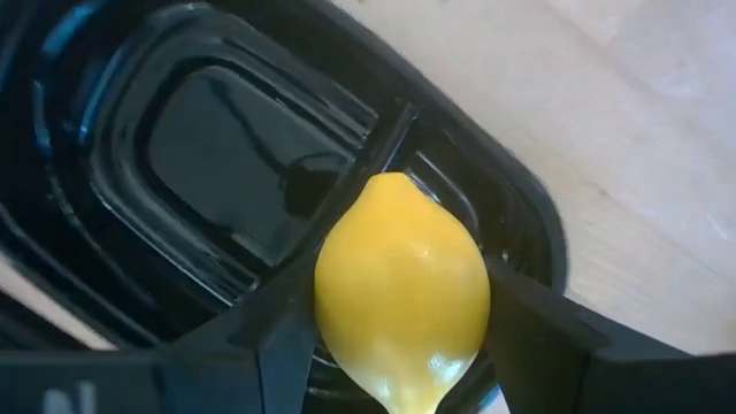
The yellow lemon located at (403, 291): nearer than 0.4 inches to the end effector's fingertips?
no
